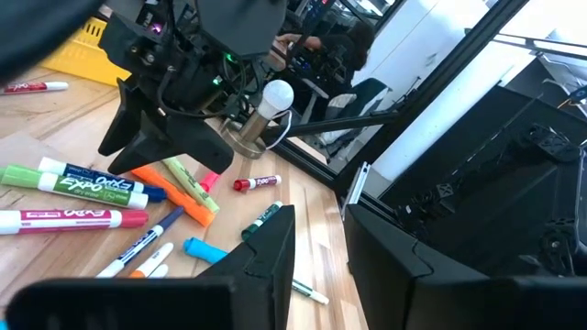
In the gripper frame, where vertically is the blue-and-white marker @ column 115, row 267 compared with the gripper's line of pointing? down: 11.3 cm
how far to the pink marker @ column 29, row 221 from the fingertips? 25.4 cm
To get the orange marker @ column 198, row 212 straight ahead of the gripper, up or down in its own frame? down
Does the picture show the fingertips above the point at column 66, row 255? yes
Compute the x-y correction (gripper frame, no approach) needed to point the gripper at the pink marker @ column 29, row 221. left: 22.1 cm and down: 6.4 cm
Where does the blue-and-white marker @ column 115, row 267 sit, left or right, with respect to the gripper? left
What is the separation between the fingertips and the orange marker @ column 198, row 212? 28.9 cm
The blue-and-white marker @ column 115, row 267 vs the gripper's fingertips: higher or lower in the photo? lower
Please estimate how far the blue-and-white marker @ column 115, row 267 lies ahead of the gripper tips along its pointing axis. 11.4 cm
